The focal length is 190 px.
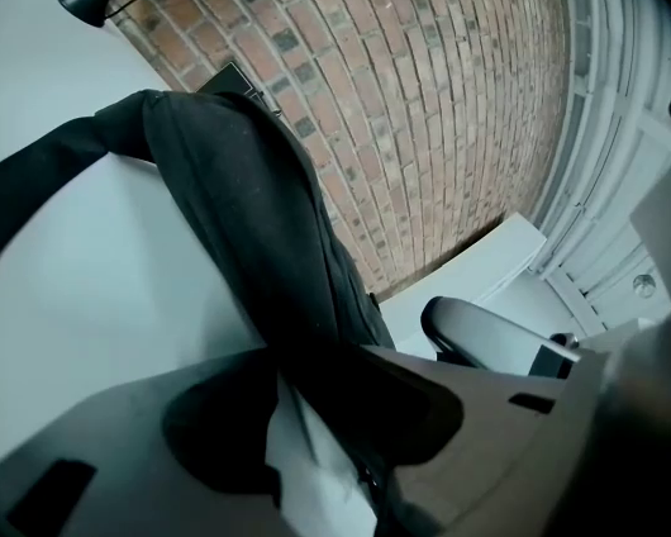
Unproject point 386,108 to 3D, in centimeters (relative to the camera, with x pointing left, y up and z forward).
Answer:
(-13.9, 39.5, 38.5)

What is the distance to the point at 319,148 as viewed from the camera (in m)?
0.412

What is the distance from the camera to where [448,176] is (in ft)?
2.080

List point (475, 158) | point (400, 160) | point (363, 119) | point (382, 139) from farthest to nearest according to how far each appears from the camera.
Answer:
point (475, 158) → point (400, 160) → point (382, 139) → point (363, 119)

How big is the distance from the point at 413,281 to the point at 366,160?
0.915 m

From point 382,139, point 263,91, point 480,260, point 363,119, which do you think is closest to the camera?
point 263,91

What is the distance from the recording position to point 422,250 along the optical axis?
951mm

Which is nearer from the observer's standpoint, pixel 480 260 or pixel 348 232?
pixel 348 232

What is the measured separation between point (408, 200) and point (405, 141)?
0.736ft

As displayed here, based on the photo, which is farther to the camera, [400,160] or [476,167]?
[476,167]

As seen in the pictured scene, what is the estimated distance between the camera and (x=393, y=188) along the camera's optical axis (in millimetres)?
588

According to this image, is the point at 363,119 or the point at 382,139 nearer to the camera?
the point at 363,119

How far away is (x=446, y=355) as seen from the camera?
0.094 meters

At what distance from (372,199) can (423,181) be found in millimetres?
205

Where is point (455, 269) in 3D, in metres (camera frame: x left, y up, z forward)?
(-0.677, -0.010, 1.012)

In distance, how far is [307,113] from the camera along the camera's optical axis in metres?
0.339

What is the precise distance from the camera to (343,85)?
0.316 m

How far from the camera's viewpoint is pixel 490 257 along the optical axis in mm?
948

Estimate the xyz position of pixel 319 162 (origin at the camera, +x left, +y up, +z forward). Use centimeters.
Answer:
(3.6, 26.7, 44.0)

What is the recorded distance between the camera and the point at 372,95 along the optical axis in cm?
35.1

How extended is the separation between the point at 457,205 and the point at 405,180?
1.286ft

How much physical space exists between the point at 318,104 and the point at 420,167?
39.1cm

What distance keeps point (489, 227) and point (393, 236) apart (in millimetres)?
855
